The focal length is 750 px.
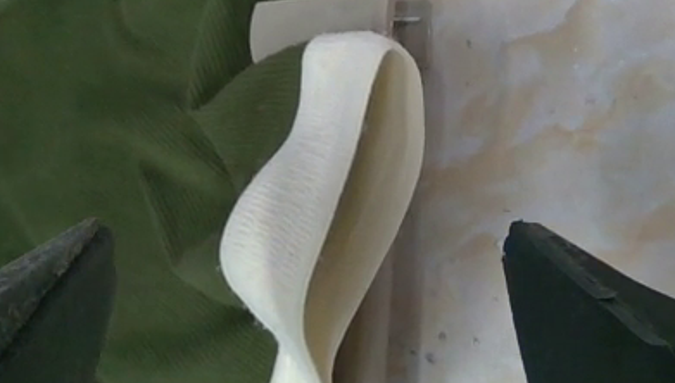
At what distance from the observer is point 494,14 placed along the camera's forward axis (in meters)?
0.211

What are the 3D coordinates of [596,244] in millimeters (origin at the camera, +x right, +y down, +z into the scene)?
(69, 14, 200)

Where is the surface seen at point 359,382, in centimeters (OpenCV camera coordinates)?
(0.7, 5.5, 22.2)

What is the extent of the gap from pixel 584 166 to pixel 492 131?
2.7 cm

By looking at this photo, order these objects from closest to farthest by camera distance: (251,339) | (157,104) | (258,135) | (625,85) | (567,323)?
(567,323) → (625,85) → (258,135) → (251,339) → (157,104)

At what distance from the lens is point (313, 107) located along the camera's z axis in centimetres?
18.9

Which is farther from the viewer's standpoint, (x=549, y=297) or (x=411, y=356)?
(x=411, y=356)

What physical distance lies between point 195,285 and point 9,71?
12.0 cm

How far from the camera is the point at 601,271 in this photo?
0.373ft

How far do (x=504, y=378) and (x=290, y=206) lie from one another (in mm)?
80

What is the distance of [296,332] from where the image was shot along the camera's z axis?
18.8 cm

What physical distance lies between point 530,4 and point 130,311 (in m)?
0.179

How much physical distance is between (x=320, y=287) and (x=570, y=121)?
0.265ft

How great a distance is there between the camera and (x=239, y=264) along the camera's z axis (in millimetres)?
196

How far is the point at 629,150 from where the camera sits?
19.5 cm

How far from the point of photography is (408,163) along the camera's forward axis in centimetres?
19.0

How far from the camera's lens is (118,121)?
0.912 feet

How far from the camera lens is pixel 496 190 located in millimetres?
212

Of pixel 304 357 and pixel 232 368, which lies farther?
pixel 232 368

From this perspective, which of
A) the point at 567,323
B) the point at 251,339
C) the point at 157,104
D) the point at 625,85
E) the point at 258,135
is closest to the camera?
the point at 567,323

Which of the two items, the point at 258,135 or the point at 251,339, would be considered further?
the point at 251,339

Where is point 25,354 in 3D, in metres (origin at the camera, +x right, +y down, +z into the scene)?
(-0.043, 0.022, 0.104)

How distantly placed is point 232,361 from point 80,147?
10.2 centimetres
